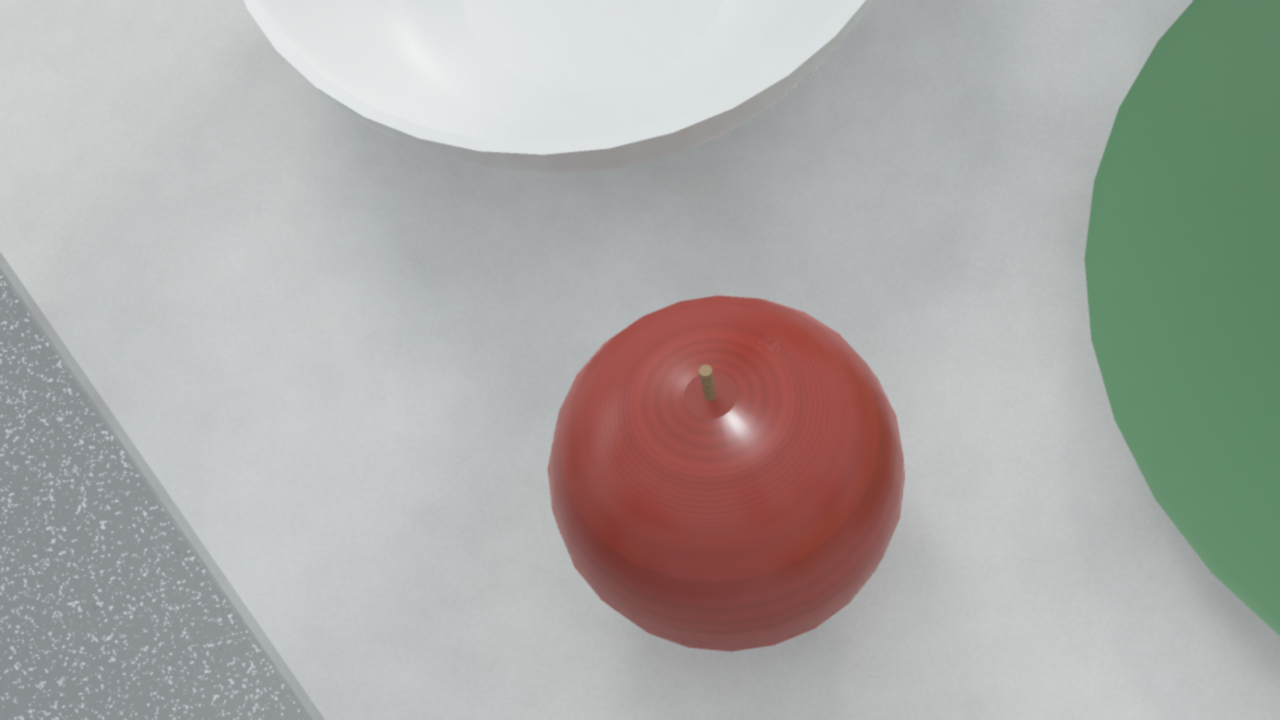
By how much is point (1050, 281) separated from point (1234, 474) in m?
0.067

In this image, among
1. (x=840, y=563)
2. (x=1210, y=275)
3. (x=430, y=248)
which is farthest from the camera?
(x=430, y=248)

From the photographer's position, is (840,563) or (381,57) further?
(381,57)

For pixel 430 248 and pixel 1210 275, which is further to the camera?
pixel 430 248

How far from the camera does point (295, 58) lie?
62.2cm

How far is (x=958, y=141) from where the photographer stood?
25.63 inches

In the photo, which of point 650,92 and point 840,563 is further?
point 650,92

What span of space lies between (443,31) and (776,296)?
108 millimetres

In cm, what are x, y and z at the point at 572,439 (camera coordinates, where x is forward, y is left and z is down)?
(56.3, 1.3, 1.6)

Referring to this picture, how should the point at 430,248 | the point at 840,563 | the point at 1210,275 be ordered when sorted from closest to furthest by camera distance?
1. the point at 840,563
2. the point at 1210,275
3. the point at 430,248

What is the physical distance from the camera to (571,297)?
64.3 centimetres

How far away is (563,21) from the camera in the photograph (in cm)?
67.5

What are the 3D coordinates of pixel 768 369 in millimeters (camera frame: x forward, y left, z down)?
(554, -25, 2)

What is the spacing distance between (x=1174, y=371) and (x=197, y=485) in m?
0.215

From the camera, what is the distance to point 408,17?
2.224ft

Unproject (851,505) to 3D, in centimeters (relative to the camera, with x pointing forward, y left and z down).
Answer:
(55.3, -4.1, 2.8)

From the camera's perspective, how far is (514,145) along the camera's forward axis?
60.4 cm

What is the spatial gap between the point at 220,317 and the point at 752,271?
0.401ft

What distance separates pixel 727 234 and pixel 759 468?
112 mm

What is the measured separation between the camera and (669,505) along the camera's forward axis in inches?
21.54

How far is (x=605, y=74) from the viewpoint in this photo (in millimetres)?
667

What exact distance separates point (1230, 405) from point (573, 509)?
0.143m

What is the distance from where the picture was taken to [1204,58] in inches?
25.10
